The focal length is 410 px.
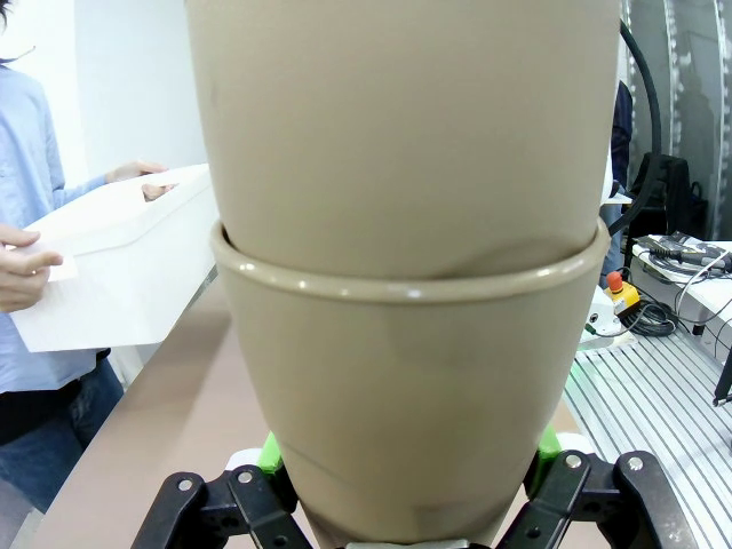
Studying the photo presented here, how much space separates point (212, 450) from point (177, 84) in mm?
2709

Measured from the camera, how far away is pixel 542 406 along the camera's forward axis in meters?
0.080

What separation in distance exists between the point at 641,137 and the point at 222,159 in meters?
3.835

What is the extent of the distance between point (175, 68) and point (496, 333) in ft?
9.781

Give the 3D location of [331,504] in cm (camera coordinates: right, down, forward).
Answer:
(-0.9, 5.5, 9.3)

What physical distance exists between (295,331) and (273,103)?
0.117 feet

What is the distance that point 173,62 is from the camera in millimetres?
2273

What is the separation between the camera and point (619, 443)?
538 millimetres

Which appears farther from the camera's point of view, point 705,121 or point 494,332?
point 705,121

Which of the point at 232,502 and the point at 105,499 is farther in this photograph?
the point at 105,499

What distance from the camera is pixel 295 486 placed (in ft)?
0.329

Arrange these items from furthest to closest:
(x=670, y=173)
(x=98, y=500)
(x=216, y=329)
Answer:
1. (x=670, y=173)
2. (x=216, y=329)
3. (x=98, y=500)

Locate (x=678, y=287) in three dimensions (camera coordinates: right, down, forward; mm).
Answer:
(767, 13, 821)

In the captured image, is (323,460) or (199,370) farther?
(199,370)

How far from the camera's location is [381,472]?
0.080 meters

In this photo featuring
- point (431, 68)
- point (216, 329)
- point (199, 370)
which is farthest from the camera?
point (216, 329)

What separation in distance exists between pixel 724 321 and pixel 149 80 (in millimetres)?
2787

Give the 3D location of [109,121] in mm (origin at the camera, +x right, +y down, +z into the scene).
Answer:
(-1292, -802, 1684)

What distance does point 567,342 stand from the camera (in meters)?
0.072

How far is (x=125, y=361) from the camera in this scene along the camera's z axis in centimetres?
196.5

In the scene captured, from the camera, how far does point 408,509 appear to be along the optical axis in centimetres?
8.5

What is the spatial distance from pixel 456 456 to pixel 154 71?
2.717 m

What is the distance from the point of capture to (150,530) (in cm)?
7.7
